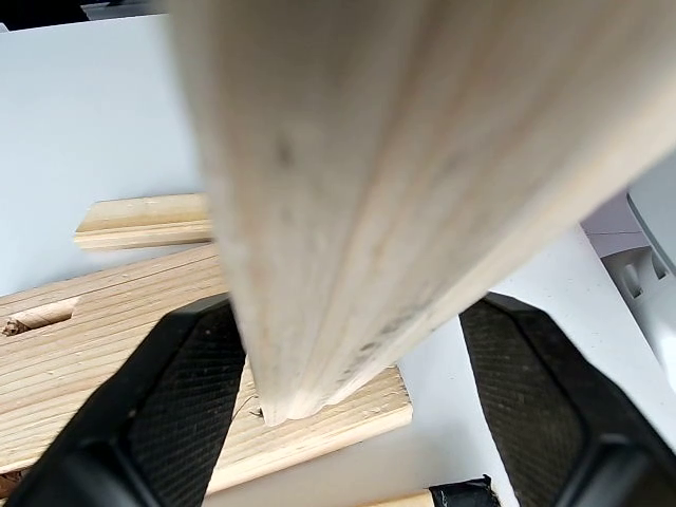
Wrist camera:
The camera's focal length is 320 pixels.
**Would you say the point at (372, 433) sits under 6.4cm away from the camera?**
No.

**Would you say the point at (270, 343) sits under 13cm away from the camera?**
Yes.

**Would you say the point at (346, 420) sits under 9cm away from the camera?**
No.

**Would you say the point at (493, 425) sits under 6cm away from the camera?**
No.

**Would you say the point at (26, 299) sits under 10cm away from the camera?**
No.

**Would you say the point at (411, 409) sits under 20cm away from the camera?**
Yes.

